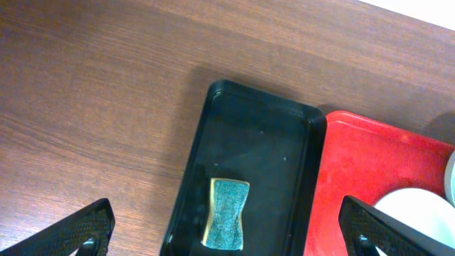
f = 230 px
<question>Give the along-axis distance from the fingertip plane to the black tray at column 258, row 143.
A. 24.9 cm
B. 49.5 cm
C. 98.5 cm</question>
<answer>A. 24.9 cm</answer>
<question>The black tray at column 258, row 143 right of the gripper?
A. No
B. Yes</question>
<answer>B. Yes</answer>
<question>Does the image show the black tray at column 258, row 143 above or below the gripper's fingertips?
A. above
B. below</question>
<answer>A. above</answer>
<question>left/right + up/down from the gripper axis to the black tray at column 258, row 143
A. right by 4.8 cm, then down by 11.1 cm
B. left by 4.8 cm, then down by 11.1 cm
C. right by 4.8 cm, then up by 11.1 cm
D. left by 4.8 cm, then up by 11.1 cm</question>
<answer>A. right by 4.8 cm, then down by 11.1 cm</answer>
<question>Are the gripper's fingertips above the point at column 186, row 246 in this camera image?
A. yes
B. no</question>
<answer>A. yes</answer>
